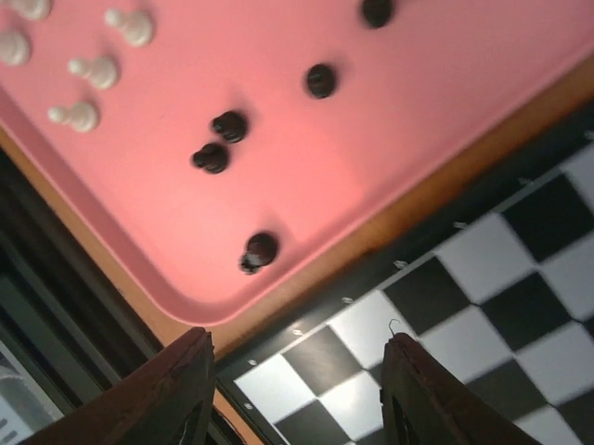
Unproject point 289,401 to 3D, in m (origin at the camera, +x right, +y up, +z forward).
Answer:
(-0.005, -0.099, 0.198)

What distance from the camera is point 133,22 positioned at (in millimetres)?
173

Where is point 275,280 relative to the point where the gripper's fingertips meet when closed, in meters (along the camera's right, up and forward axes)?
(-0.013, 0.003, 0.094)

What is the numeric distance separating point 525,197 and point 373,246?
71mm

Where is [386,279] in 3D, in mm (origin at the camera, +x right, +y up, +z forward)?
(43, -28, 176)

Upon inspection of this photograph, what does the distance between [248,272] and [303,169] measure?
0.058 metres

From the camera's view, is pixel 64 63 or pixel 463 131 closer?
pixel 463 131

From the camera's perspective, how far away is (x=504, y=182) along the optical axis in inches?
6.24

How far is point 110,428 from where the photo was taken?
0.049m

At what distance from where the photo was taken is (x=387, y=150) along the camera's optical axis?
0.175 meters

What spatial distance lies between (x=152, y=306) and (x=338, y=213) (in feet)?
0.406

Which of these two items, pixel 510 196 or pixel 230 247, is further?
pixel 230 247

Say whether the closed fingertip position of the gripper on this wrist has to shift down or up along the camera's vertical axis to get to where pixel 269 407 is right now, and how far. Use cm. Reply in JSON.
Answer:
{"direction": "down", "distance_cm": 7.0}

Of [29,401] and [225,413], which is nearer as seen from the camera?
[225,413]

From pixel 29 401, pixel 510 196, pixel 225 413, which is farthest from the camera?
pixel 29 401

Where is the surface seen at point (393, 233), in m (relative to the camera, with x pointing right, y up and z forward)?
(0.049, -0.006, 0.183)

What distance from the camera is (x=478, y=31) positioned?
0.521 ft

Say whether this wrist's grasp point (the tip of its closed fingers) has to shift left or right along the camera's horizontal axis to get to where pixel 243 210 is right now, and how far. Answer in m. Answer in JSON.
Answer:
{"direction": "left", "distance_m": 0.030}

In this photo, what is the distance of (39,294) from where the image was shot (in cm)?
22.8

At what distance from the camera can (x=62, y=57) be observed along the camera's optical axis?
7.53 inches

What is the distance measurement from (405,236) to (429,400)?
4.58 inches

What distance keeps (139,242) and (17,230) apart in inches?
3.33

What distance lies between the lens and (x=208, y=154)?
175mm

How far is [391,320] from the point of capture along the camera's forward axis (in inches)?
7.05

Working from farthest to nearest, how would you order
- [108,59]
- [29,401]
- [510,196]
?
[29,401] → [108,59] → [510,196]

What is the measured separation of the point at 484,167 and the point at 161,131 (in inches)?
6.40

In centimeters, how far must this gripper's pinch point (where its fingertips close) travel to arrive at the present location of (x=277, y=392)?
12.0
